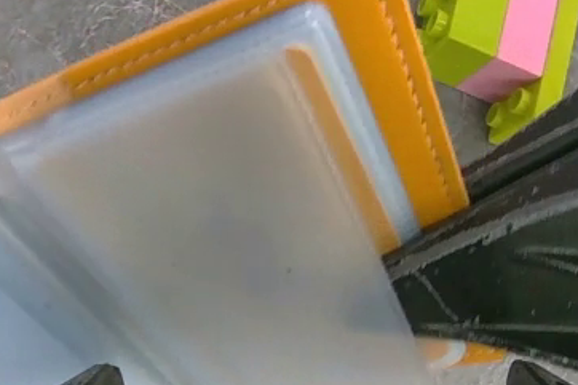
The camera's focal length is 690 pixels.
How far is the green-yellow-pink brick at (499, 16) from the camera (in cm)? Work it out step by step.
Real size ≈ 5.8 cm
Edges: (420, 1), (575, 32)
Size in pixels = sqrt((575 - 420)^2 + (32 - 1)^2) = 158 px
Depth = focal length * real size / size in pixels = 690 * 5.8 / 158 = 25.3 cm
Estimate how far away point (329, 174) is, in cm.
12.2
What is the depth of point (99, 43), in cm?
23.2
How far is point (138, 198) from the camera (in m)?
0.12
